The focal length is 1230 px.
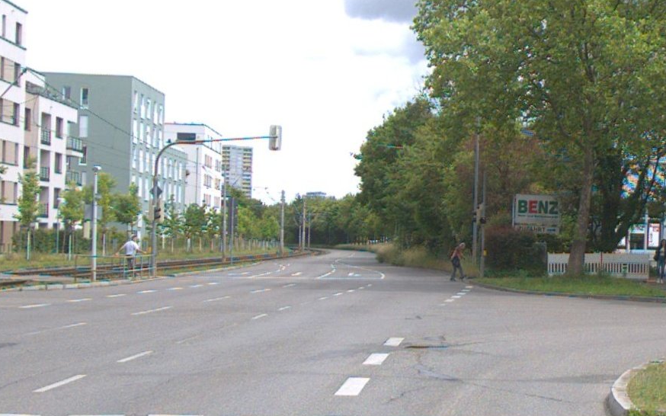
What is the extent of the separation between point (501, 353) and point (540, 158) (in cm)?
3245

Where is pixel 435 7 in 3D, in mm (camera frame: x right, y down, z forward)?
(3728, -6915, 44664)

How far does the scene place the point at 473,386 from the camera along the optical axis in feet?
43.9

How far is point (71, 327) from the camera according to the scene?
22.6 m

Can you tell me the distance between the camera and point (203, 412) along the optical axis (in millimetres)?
11286

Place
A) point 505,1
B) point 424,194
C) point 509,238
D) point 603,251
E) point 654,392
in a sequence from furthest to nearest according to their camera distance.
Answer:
point 424,194, point 509,238, point 603,251, point 505,1, point 654,392

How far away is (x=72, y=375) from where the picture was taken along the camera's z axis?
14.5m

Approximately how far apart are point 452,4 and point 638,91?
24.9 ft

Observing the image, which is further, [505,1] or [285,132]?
[285,132]

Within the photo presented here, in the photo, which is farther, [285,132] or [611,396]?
[285,132]

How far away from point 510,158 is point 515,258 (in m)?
5.69

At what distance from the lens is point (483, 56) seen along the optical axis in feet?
135

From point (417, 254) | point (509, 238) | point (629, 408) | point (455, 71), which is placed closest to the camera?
point (629, 408)

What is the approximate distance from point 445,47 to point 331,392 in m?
29.3

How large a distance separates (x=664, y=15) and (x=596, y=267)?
1069 cm

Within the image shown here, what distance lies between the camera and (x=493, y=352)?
1717cm

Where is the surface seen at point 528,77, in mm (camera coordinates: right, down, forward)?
(7074, -4524, 44290)

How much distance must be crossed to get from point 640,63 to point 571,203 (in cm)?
1486

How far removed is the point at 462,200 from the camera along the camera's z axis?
195 ft

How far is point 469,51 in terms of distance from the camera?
4166cm

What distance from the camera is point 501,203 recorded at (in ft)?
188

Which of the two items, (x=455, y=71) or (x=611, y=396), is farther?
(x=455, y=71)

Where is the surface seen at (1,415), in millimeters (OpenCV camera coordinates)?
(-2893, 1752, 11223)
